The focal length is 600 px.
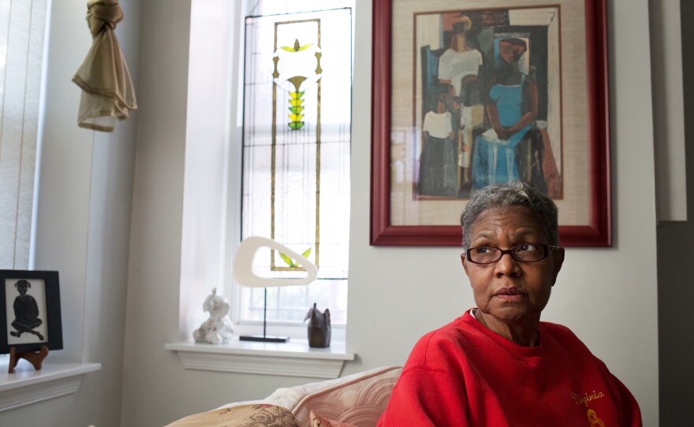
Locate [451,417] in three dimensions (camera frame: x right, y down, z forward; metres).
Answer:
(0.20, 0.40, 1.17)

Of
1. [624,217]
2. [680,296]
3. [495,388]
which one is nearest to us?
[495,388]

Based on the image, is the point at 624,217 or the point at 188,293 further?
the point at 188,293

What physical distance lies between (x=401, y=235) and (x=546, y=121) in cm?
71

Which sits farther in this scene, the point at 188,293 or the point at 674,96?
the point at 188,293

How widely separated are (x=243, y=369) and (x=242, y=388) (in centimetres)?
8

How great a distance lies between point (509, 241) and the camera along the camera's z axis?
53.6 inches

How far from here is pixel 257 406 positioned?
3.78 ft

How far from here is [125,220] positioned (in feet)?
8.72

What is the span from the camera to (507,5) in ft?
7.79

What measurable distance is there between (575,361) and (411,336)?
870 mm

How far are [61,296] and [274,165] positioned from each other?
1157 mm

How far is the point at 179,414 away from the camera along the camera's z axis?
2566mm

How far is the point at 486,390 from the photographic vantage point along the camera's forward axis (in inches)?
48.2

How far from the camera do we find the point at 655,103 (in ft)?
7.44

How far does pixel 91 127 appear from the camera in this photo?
221 cm

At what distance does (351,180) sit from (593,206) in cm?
93

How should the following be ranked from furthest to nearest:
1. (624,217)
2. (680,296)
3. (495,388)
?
(680,296) > (624,217) > (495,388)

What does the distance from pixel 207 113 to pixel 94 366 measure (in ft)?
4.13

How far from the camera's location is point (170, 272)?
2635 millimetres

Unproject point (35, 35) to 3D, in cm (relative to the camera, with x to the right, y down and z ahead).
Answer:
(-129, -74, 249)

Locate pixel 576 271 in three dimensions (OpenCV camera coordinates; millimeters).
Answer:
(850, 214, 2217)

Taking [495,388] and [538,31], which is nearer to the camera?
[495,388]
